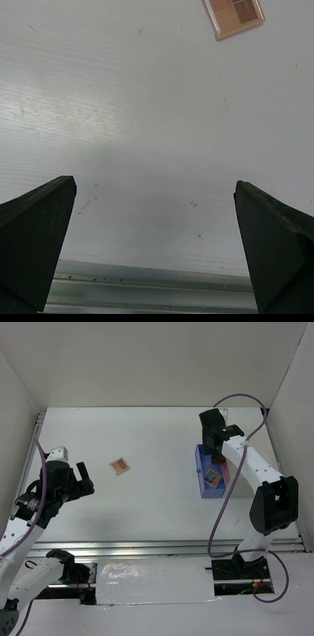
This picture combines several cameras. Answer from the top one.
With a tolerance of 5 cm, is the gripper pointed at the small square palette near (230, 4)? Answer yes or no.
No.

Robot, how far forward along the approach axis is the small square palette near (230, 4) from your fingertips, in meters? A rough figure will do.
0.28 m.

